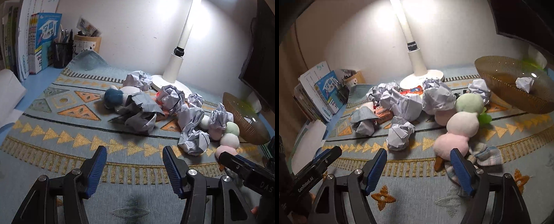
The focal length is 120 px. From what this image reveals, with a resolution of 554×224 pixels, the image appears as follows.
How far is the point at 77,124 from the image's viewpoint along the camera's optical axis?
0.601 feet

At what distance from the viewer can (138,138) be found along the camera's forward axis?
0.642ft

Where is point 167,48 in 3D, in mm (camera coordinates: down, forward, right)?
(-242, 407, 116)

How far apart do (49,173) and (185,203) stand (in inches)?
7.08

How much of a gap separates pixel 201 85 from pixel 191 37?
22.2cm

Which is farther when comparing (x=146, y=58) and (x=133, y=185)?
(x=146, y=58)

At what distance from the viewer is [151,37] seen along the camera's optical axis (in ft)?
1.254

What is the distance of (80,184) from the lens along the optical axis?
62 millimetres

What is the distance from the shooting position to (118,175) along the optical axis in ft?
0.447

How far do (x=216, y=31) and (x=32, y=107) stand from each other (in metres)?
0.662

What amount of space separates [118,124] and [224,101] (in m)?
0.350

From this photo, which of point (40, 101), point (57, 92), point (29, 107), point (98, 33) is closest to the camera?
point (29, 107)

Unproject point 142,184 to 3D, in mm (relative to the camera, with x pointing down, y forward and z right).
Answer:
(91, 134, 7)

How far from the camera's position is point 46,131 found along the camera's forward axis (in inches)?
5.93

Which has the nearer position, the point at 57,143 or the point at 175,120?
the point at 57,143

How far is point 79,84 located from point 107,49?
0.198 m

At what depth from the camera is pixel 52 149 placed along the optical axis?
0.133 m

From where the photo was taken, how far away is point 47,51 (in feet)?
0.997

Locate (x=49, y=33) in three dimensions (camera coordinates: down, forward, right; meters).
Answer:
(-0.275, 0.270, -0.298)

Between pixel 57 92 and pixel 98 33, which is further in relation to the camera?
pixel 98 33

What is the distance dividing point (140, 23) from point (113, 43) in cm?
12.3

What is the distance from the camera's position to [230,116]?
10.88 inches

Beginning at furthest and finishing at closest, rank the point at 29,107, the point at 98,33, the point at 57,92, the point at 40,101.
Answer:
1. the point at 98,33
2. the point at 57,92
3. the point at 40,101
4. the point at 29,107
